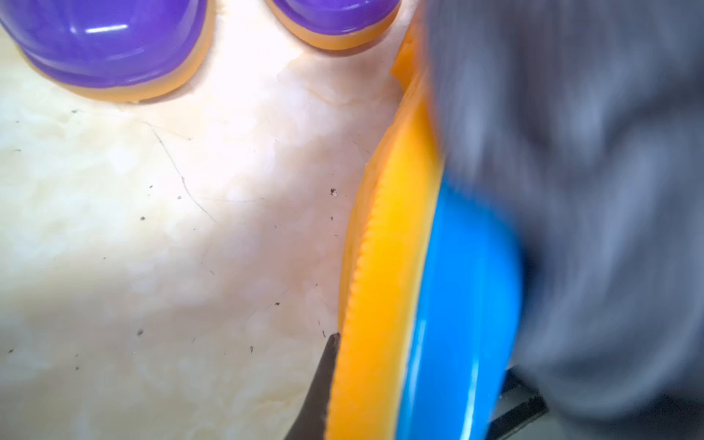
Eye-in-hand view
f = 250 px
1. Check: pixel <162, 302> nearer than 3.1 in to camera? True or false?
False.
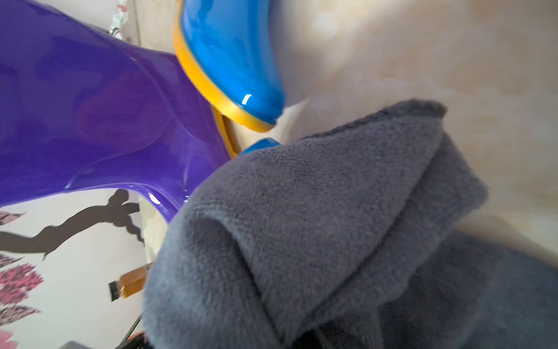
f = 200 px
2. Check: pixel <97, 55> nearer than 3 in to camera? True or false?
False.
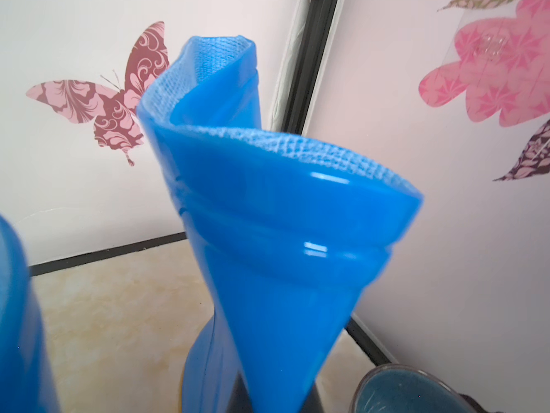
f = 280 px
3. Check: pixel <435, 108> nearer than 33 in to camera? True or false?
True.
